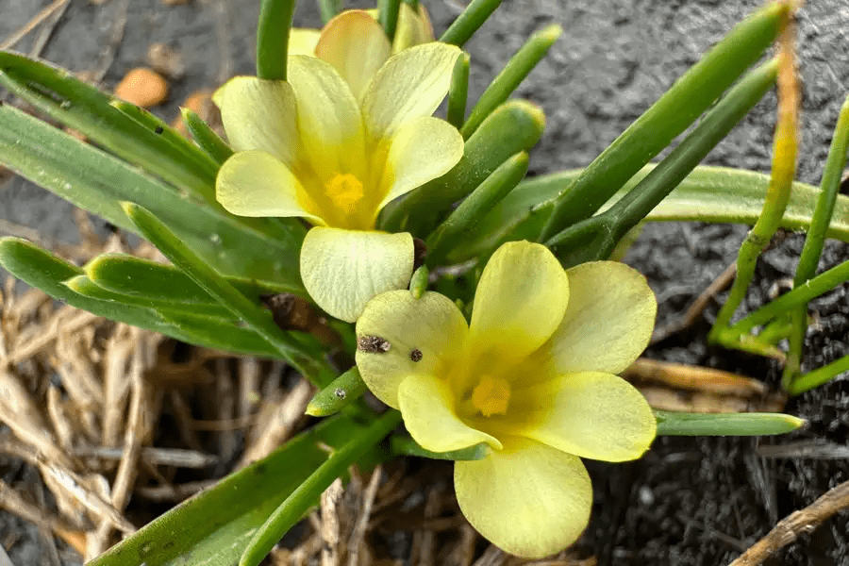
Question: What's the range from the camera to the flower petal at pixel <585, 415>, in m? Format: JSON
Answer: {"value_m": 0.119}

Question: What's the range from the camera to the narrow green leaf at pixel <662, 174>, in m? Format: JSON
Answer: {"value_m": 0.122}

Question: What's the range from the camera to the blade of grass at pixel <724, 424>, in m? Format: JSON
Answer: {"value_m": 0.123}

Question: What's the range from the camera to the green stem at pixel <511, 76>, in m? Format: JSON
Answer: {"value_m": 0.138}

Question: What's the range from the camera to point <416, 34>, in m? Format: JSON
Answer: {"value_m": 0.148}

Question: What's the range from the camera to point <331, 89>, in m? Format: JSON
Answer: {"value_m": 0.133}

